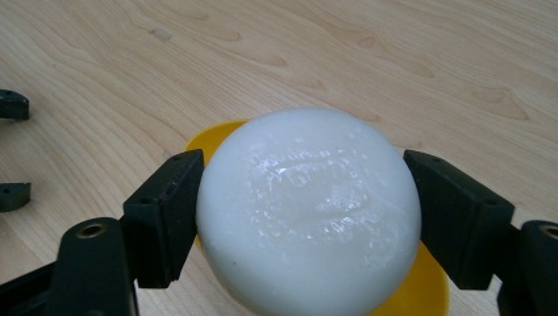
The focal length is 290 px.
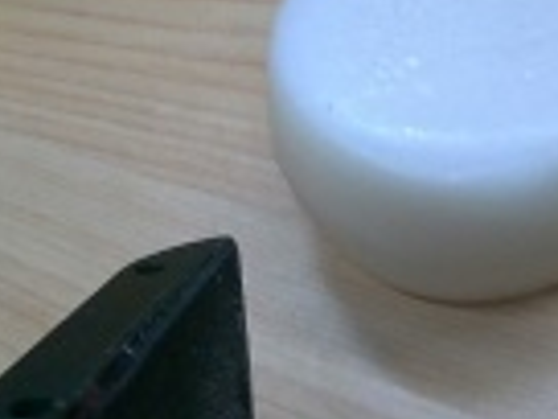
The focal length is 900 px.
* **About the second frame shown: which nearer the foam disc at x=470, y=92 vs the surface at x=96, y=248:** foam disc at x=470, y=92
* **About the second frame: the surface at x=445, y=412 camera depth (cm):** 13.8
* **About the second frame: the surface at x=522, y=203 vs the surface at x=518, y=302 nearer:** surface at x=522, y=203
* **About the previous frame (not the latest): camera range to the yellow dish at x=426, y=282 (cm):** 10.8
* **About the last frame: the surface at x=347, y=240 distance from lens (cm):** 14.1
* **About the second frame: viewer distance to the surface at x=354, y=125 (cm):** 12.8
